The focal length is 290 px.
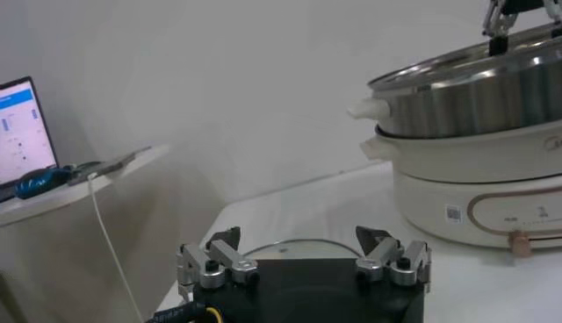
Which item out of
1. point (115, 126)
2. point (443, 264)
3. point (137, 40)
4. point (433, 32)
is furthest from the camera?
point (115, 126)

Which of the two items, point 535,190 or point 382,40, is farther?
point 382,40

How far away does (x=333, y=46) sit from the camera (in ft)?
2.19

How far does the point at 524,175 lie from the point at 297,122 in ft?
1.63

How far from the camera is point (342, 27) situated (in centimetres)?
65.4

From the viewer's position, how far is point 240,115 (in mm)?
726

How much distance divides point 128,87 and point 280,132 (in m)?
0.40

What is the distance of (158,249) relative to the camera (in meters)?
0.85

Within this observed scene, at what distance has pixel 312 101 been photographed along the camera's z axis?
705 millimetres

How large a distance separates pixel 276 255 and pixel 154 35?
590 millimetres

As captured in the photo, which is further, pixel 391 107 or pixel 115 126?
pixel 115 126

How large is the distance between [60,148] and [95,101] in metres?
0.18

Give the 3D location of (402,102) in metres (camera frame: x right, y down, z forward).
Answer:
(0.142, -0.074, 0.344)

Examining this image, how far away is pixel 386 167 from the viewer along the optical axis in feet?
2.27

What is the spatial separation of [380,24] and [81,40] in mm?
719

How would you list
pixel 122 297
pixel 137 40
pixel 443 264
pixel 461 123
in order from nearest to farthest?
pixel 461 123 < pixel 443 264 < pixel 137 40 < pixel 122 297

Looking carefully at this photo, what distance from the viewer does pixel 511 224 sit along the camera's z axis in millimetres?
305

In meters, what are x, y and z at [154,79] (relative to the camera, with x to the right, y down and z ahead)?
(-0.321, -0.211, 0.716)

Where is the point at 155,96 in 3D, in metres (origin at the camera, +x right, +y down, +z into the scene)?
(-0.324, -0.170, 0.727)

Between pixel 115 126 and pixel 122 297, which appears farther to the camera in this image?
pixel 122 297

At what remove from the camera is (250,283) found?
156 mm

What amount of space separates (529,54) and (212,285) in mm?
318

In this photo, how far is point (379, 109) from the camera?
377mm
